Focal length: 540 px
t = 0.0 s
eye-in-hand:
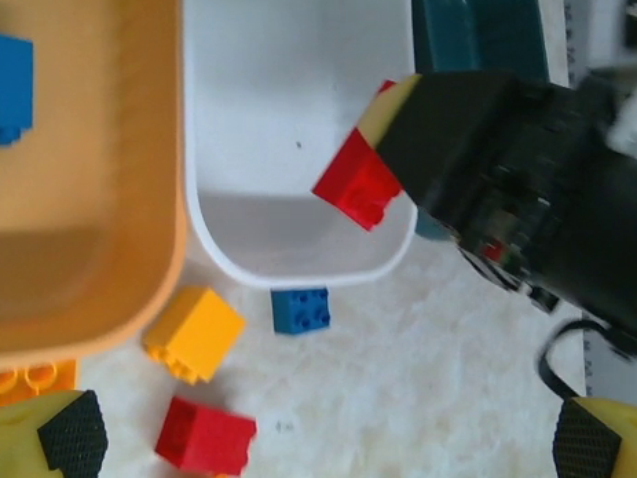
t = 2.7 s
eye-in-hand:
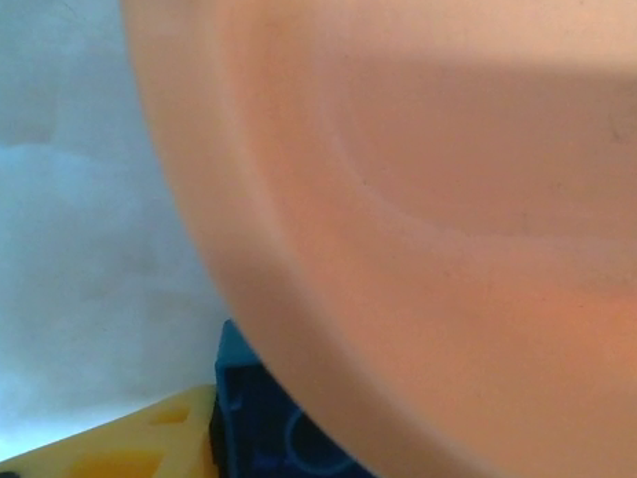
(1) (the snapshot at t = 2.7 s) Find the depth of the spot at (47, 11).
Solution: 9.1 centimeters from the camera.
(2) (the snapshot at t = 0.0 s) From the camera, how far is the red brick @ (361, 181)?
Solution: Maybe 25.0 centimeters.
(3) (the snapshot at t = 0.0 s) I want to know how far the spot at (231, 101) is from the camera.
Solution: 33.2 centimeters from the camera.
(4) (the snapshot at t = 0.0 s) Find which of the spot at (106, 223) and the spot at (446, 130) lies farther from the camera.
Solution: It's the spot at (106, 223).
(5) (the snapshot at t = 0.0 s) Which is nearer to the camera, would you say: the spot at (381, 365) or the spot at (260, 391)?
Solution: the spot at (260, 391)
